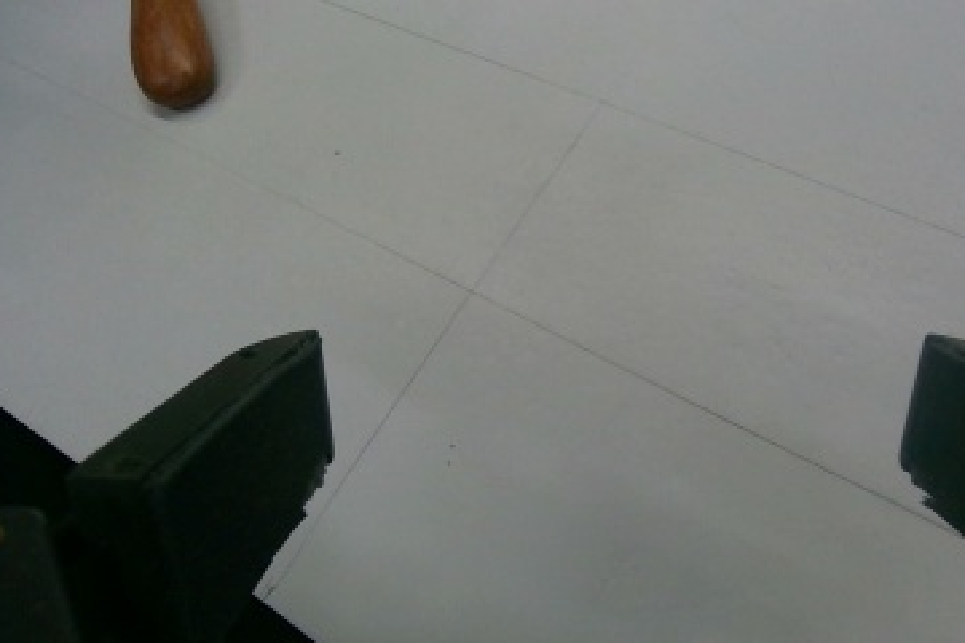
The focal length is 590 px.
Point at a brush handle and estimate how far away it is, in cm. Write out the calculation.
Pixel: (170, 49)
Edge pixels: (132, 54), (213, 54)
Size in the image = 213 - 132 = 81 px
Actual size ≈ 3.1 cm
Depth = focal length · actual size / size in the image = 590 · 3.1 / 81 = 22.6 cm
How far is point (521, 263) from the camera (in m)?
0.199
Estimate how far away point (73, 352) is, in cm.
19.8
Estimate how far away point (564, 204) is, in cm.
20.8
